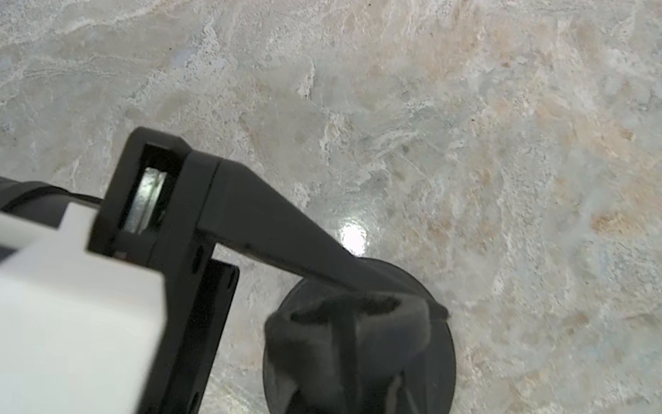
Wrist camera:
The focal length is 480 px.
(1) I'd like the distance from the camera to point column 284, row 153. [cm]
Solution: It's roughly 32.3 centimeters from the lens.
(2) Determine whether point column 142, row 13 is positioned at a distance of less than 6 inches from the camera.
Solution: No
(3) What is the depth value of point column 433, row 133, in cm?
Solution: That's 32.3 centimeters.
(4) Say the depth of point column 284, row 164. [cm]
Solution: It's 32.2 centimeters away.
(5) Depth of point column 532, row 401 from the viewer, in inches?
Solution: 11.8 inches, roughly.
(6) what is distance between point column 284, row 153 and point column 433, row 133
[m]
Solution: Somewhere around 0.103 meters.
